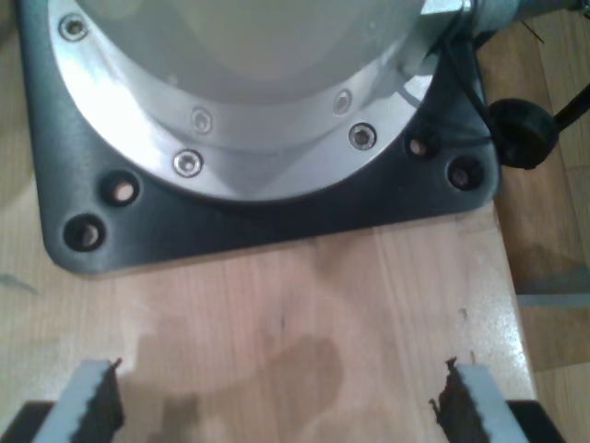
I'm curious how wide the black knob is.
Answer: Approx. 2.0 cm.
